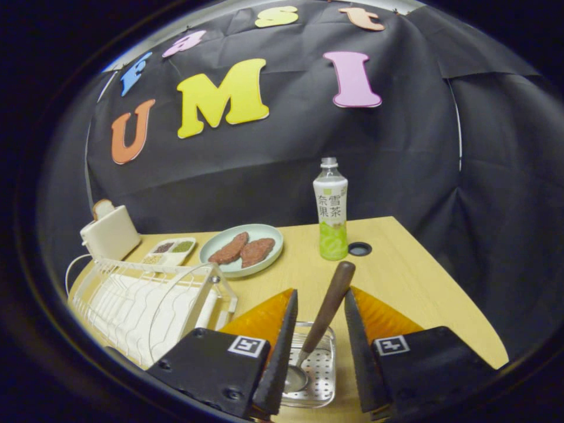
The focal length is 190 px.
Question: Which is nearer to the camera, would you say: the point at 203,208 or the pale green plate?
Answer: the pale green plate

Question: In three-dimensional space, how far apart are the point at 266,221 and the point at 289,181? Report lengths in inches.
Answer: around 6.9 inches

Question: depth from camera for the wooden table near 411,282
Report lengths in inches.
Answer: around 9.4 inches

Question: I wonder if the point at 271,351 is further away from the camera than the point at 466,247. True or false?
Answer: false

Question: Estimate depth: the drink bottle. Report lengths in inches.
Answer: around 12.3 inches

